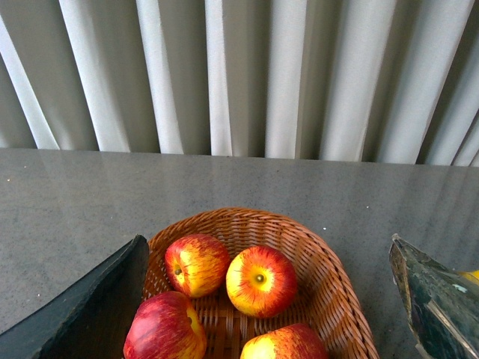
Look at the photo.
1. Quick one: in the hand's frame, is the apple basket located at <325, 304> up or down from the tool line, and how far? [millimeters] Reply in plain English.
Go 191 millimeters down.
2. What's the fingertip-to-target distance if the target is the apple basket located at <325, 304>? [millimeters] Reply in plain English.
It measures 242 millimeters.
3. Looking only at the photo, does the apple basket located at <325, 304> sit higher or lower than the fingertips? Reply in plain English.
In the photo, the apple basket located at <325, 304> appears lower than the fingertips.
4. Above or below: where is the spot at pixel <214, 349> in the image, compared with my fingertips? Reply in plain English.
The spot at pixel <214, 349> appears below the fingertips in the image.
